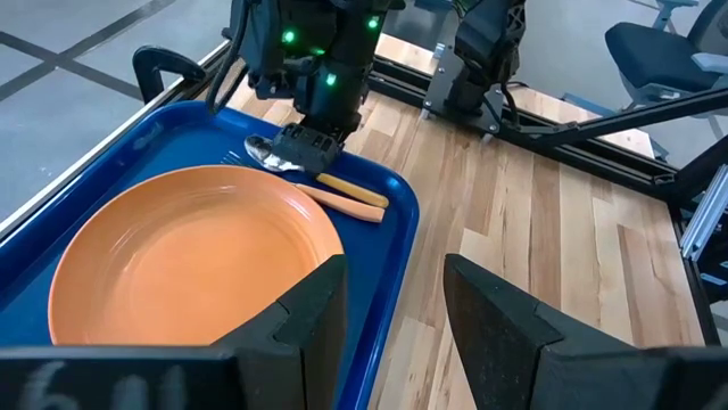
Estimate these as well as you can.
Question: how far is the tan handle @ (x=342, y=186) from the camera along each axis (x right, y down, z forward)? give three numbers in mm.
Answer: [-30, -29, 466]

